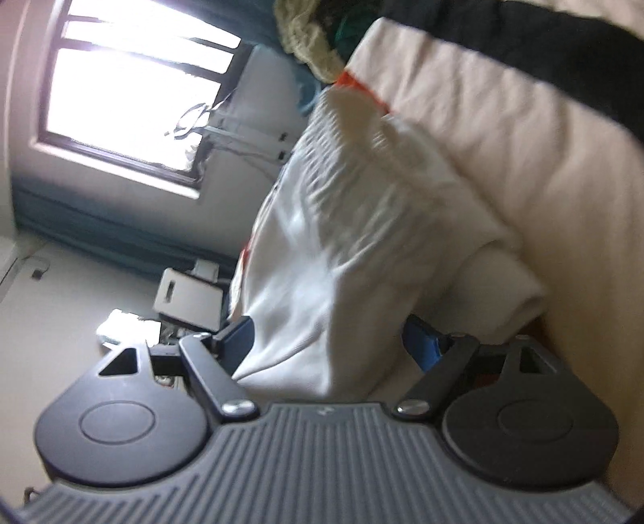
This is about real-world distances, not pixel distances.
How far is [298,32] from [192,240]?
5.321 feet

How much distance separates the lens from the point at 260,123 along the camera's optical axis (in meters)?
1.605

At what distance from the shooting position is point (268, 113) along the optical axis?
61.94 inches

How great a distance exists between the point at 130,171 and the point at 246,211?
2.997 ft

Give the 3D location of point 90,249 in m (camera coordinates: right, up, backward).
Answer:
(-1.864, 0.036, -1.800)

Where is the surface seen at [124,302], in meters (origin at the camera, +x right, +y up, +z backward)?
(-1.563, -0.368, -1.879)

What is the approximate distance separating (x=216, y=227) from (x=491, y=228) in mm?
2110

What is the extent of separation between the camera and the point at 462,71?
241 millimetres

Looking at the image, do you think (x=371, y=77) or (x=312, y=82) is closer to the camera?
(x=371, y=77)

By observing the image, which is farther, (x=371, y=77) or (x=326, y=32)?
(x=326, y=32)

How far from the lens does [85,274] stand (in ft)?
5.966

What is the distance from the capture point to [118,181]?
1.674 metres

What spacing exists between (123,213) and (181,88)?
0.987m

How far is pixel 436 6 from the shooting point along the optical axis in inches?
11.10

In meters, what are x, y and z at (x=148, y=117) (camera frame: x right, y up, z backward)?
(-1.192, 0.900, -1.564)

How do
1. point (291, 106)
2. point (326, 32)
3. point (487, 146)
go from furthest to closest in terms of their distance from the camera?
point (291, 106) > point (326, 32) > point (487, 146)

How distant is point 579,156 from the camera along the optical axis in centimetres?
13.0

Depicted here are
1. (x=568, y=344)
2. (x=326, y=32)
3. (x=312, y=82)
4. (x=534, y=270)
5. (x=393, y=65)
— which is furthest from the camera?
(x=312, y=82)

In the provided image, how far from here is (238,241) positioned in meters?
2.145

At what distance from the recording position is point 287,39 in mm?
1139

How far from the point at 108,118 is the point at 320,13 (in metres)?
1.553

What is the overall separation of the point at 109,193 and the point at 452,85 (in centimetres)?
225.3

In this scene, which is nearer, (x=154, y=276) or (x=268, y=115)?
(x=268, y=115)
